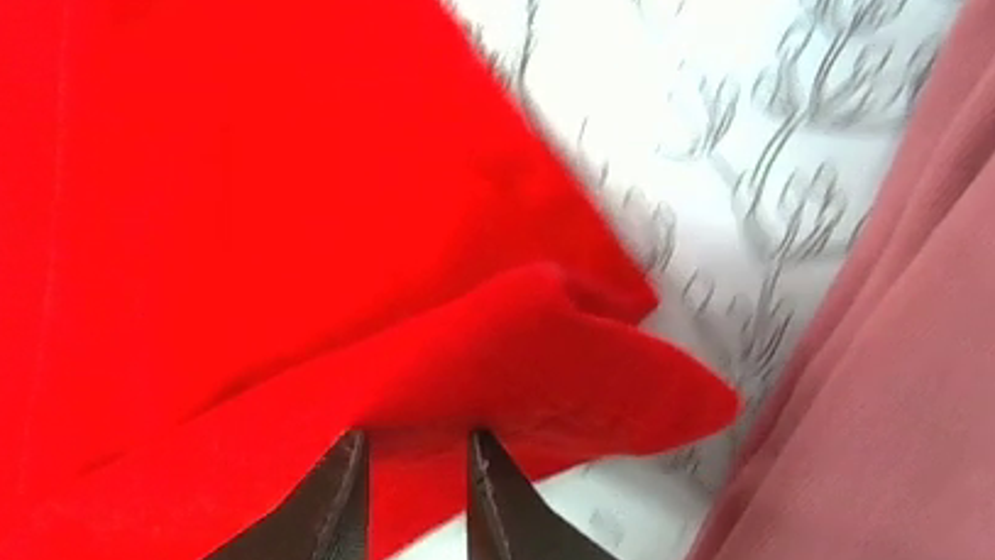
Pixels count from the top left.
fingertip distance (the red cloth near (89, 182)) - 96 mm
